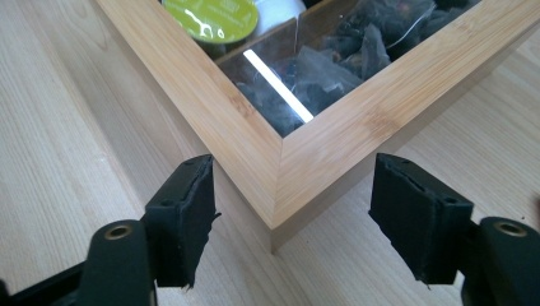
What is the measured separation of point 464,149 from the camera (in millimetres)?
195

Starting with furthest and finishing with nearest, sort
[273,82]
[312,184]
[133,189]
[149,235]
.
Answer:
[133,189]
[273,82]
[312,184]
[149,235]

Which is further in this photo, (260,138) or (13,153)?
(13,153)

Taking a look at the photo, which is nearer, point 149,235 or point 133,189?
point 149,235

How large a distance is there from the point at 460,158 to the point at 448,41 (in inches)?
4.05

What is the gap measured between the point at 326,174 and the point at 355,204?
3.70 inches

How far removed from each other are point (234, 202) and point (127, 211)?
69 mm

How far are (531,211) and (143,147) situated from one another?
26.2 cm

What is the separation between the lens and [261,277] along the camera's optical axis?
0.525ft

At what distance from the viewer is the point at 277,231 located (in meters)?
0.098

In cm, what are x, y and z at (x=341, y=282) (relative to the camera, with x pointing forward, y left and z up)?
(16.0, -4.2, -7.5)

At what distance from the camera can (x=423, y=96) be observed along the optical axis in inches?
4.35

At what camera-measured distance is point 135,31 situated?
0.132 m

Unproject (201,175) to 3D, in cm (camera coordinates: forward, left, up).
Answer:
(8.3, 2.0, -0.7)

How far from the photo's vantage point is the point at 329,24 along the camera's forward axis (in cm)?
16.0

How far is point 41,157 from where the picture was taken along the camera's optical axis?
19.3 centimetres

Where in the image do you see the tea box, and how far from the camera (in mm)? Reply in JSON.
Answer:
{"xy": [299, 158], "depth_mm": 98}

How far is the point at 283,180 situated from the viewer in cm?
9.5
